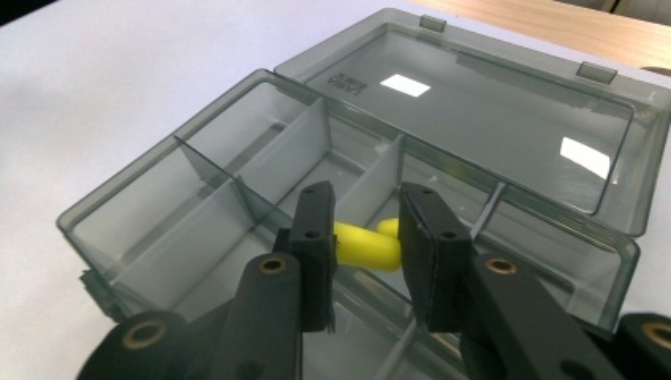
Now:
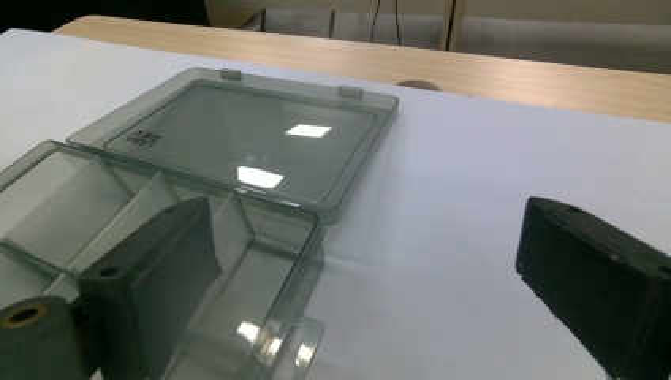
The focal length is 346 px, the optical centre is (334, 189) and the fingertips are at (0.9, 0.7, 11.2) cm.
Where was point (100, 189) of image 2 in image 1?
[311, 134]
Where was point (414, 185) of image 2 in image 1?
out of view
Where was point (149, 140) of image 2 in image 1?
[354, 87]
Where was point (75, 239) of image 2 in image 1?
[279, 184]
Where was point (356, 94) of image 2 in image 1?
[605, 76]
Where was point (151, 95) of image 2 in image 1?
[346, 34]
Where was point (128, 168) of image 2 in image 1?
[357, 120]
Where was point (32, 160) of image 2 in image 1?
[244, 87]
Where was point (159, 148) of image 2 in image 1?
[367, 99]
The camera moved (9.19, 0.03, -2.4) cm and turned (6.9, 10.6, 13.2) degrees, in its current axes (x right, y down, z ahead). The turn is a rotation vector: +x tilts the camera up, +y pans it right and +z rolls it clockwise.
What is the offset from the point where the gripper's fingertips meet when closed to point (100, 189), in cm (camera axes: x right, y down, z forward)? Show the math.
Match in image 1: (311, 134)
Lens distortion: small
With the camera's turn undone = (311, 134) rotated by (-6.9, -10.6, -13.2) degrees = (239, 189)
Shift in x = 239 - 100 = 139 px
Pixels from centre = 239 - 334 = -95 px
Depth = (focal length * move right - pixels from centre * move ahead) / shift = (346 * 9.19 - (-95) * (-2.4)) / 139 = (3179.74 - 228) / 139 = 2951.74 / 139 = 21.2 cm
Right of the camera ≈ -14.5 cm
Down from the camera ≈ 0.0 cm
Offset = (right, down, depth) - fingertips = (-14.5, 0.0, 21.2) - (0.9, 0.7, 11.2) = (-15.4, -0.7, 10.0) cm
Would closing now pinch that exact spot? no
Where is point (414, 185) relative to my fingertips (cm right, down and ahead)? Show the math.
Match in image 1: out of view, so can't triangulate
Depth ≈ 22.1 cm
Right of the camera = (x - centre x) * depth / focal length = (414 - 334) * 22.1 / 346 = 5.1 cm
Down from the camera = (y - centre y) * depth / focal length = (185 - 189) * 22.1 / 346 = -0.3 cm
Offset = (right, down, depth) - fingertips = (5.1, -0.3, 22.1) - (0.9, 0.7, 11.2) = (4.2, -1.0, 10.9) cm
Would closing now pinch that exact spot? no
